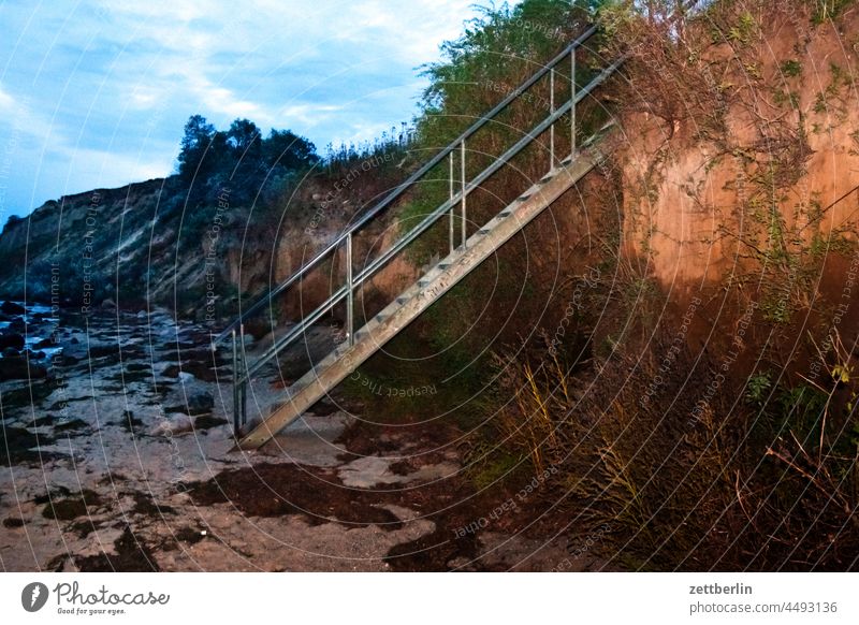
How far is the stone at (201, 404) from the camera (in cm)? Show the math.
Edge pixels: (188, 403), (214, 403)
Actual size ≈ 35.4 cm
Apparent size = 214 - 188 = 26 px
Focal length ≈ 820 px
Distance = focal length × actual size / apparent size = 820 × 35.4 / 26 = 1116.5 cm
